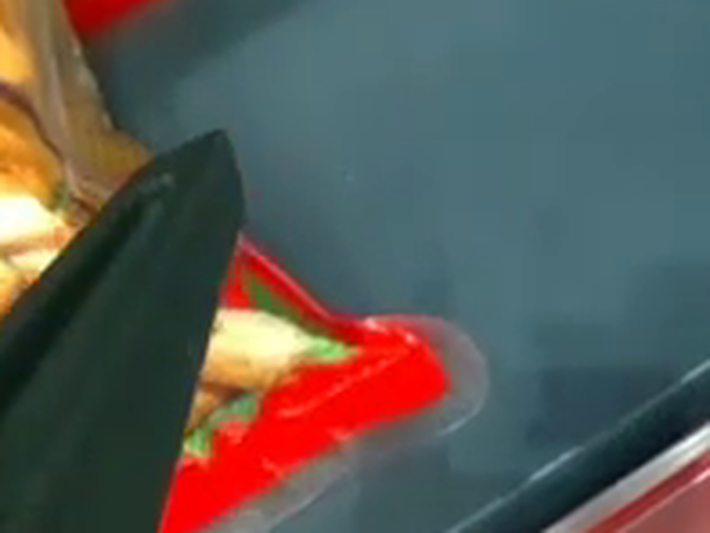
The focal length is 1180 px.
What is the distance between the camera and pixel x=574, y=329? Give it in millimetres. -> Depth: 228 millimetres.
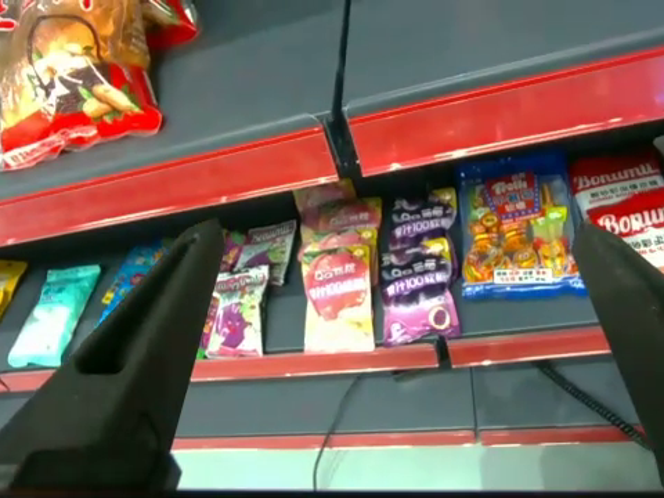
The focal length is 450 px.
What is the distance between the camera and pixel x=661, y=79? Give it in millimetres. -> Depth: 246 millimetres.
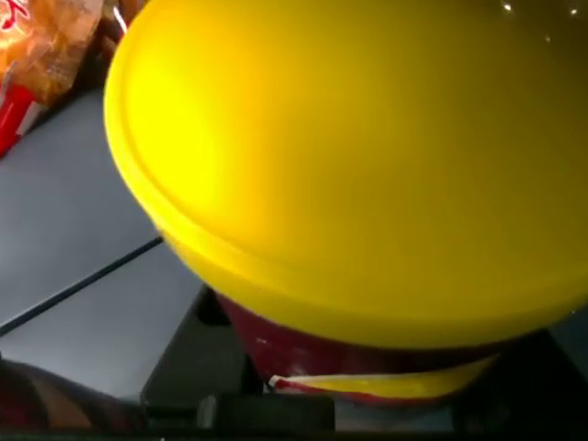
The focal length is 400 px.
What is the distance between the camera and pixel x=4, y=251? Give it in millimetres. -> Depth: 298 millimetres.
